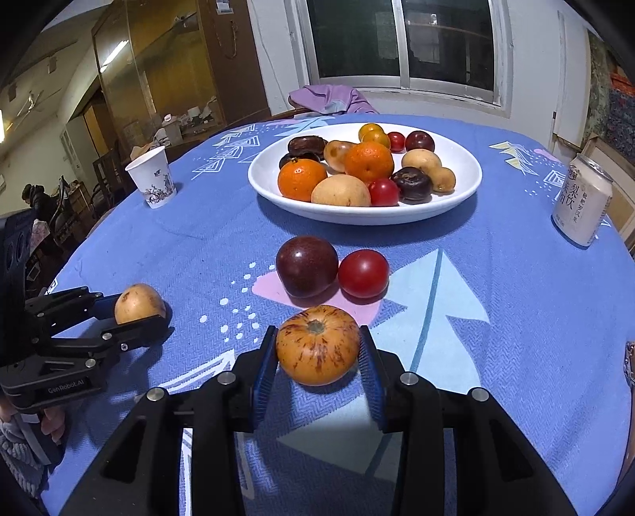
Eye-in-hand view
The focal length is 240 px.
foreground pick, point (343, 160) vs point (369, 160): point (369, 160)
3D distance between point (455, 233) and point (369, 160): 10.0 centimetres
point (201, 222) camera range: 25.3 centimetres
